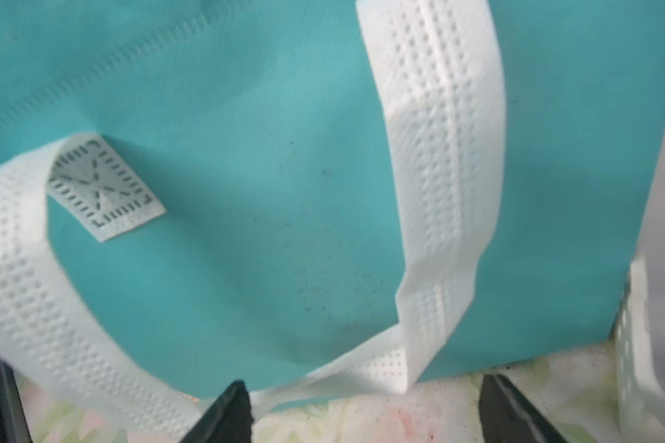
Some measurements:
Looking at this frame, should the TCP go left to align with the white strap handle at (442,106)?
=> No.
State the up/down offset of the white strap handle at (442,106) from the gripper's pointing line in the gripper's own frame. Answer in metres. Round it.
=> 0.07 up
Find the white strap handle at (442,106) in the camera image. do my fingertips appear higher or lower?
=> Lower.
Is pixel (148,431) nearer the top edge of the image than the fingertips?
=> No.
